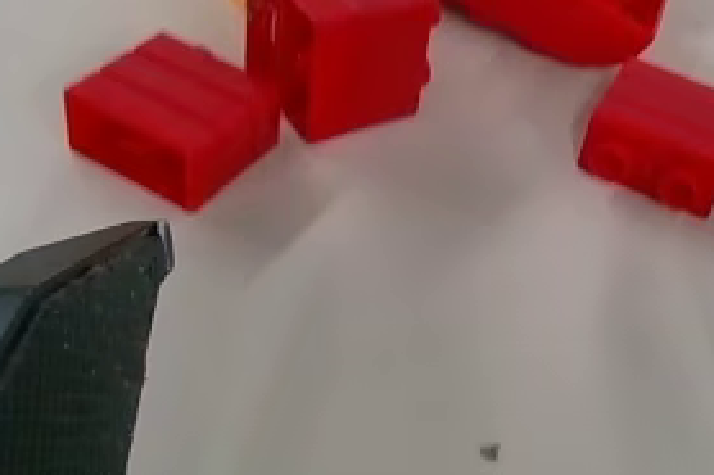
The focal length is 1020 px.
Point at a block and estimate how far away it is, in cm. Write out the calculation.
Pixel: (168, 114)
Endpoints: (92, 75), (256, 161)
Apparent size = √((256 − 92)² + (161 − 75)²) = 185 px
Real size ≈ 3.5 cm
Depth = focal length × real size / apparent size = 1020 × 3.5 / 185 = 19.3 cm
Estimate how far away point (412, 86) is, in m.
0.23
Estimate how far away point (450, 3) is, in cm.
26.5
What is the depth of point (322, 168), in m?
0.21
